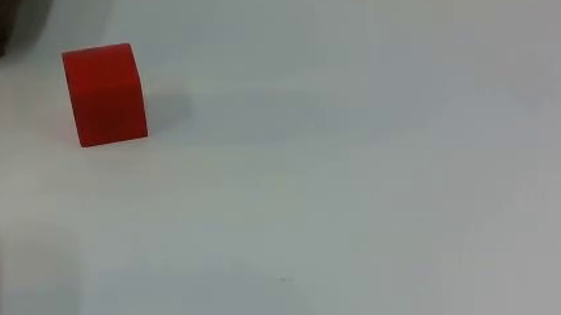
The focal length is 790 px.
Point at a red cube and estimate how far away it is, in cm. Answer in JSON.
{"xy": [102, 75], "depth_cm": 53.5}
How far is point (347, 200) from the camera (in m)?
0.523
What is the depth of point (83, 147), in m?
0.568
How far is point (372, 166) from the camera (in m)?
0.542
